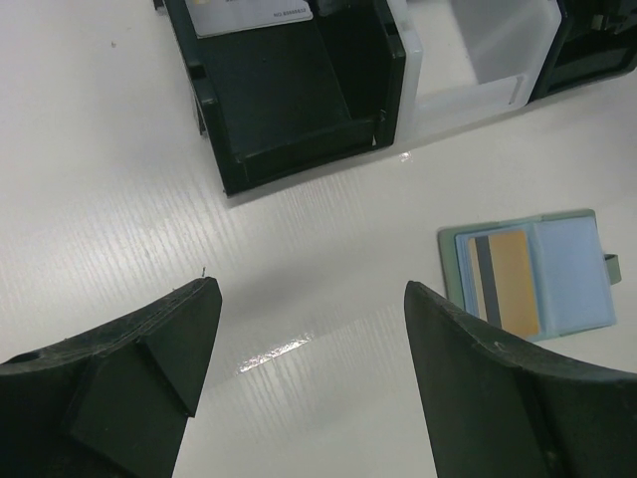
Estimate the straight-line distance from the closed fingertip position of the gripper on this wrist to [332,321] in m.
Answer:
0.136

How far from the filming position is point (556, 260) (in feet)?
1.052

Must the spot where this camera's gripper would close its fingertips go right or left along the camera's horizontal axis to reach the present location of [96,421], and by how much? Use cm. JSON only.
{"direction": "left", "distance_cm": 3.7}

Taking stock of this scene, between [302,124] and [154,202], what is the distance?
0.376 ft

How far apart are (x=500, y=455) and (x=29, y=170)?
28.2cm

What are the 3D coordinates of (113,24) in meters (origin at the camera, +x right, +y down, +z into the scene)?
(-0.138, -0.144, 0.253)

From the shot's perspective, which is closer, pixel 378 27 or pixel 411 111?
pixel 378 27

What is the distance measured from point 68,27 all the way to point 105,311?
0.183 metres

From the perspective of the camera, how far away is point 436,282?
0.988 ft

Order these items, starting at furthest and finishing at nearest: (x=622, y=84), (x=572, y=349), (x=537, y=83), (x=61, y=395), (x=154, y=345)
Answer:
(x=622, y=84) > (x=572, y=349) > (x=537, y=83) > (x=154, y=345) > (x=61, y=395)

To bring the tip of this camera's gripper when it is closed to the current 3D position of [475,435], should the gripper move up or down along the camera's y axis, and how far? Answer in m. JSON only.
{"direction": "down", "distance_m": 0.023}

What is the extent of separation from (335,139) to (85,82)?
166 mm

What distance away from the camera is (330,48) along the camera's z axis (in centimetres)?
28.3

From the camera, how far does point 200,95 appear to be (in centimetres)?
20.0

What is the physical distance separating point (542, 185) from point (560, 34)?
0.391ft

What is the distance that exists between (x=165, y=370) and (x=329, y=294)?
0.186 meters

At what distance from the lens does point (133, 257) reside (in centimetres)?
24.8

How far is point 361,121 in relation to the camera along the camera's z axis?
23.9 cm

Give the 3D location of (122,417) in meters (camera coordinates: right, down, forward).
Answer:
(-0.041, 0.036, 0.079)

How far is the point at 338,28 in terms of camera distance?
10.43 inches

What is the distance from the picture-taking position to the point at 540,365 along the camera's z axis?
6.9 centimetres

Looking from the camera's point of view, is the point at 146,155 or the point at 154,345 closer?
the point at 154,345

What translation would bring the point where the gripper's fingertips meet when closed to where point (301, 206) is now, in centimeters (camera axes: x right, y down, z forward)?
(-1.1, -4.2, 12.8)

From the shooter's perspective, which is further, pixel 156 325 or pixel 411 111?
pixel 411 111

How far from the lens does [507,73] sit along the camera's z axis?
0.986ft

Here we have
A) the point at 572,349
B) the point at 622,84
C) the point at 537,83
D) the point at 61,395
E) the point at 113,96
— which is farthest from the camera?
the point at 622,84

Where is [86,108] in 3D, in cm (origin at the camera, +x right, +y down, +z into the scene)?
(-15.1, -8.6, 24.6)
